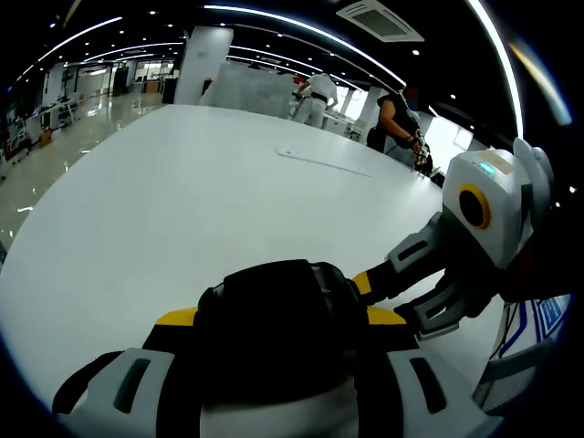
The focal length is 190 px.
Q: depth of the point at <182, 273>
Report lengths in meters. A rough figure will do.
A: Its depth is about 0.15 m.
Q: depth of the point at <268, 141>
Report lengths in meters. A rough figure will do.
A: Its depth is about 0.51 m.
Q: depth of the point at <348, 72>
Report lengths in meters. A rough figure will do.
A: Its depth is about 4.75 m.
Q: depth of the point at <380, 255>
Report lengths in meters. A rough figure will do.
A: Its depth is about 0.26 m.
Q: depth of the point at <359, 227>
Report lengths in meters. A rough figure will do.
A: Its depth is about 0.30 m.
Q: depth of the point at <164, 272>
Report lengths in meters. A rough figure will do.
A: Its depth is about 0.14 m.
